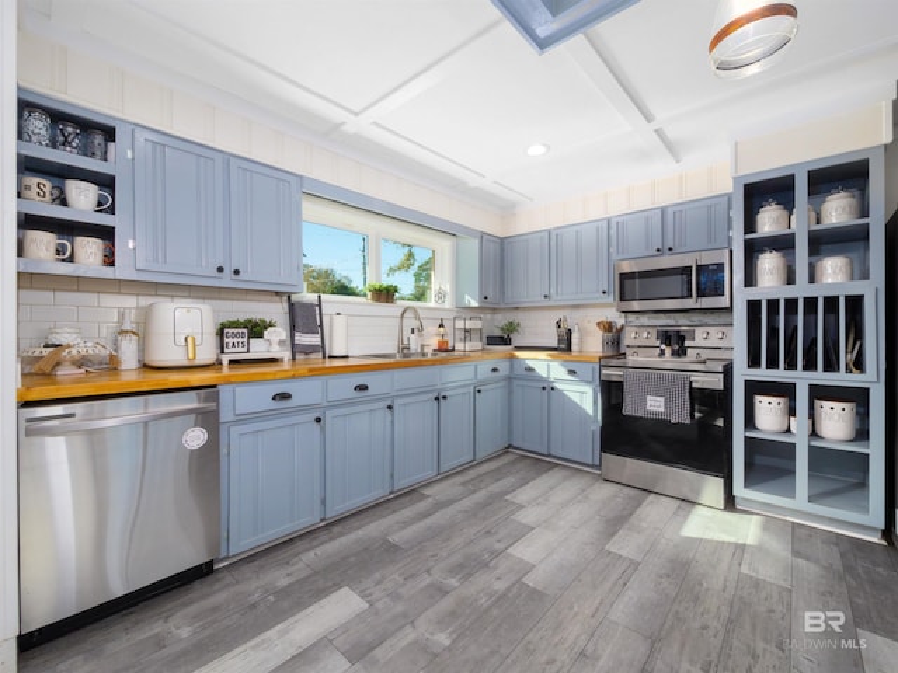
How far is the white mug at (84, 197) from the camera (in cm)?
180.5
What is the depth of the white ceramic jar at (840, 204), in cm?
221.7
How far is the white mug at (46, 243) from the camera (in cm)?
171.4
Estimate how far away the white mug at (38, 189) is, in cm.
171.5
